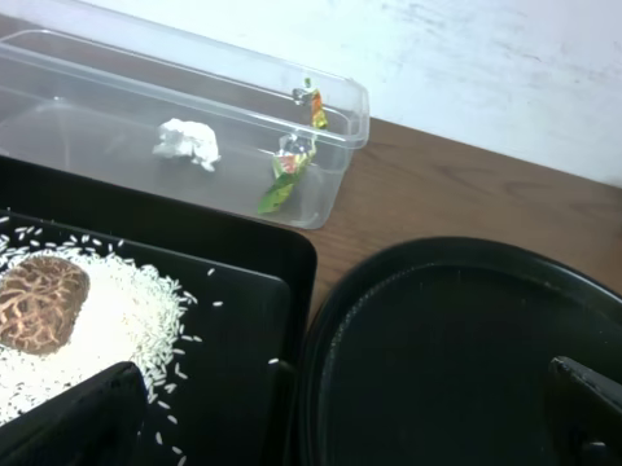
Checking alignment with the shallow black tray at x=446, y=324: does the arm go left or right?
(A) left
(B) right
B
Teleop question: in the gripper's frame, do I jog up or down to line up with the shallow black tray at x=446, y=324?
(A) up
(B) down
B
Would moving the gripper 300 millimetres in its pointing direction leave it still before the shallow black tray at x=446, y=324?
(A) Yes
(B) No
B
